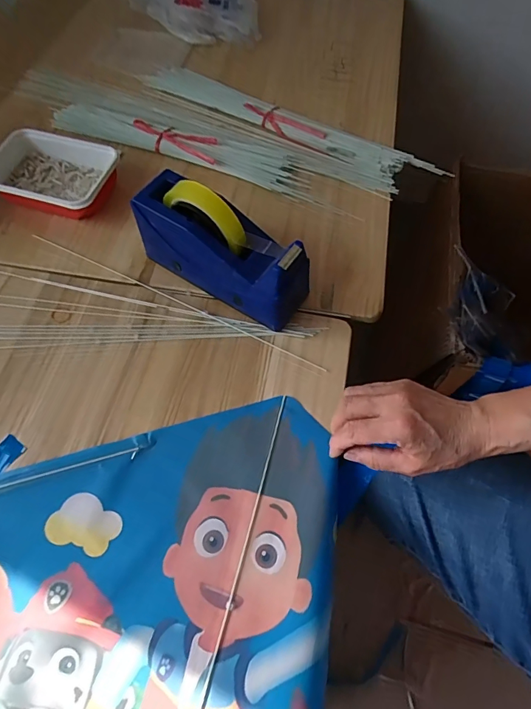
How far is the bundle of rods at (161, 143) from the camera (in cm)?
63.4
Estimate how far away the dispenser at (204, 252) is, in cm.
48.1
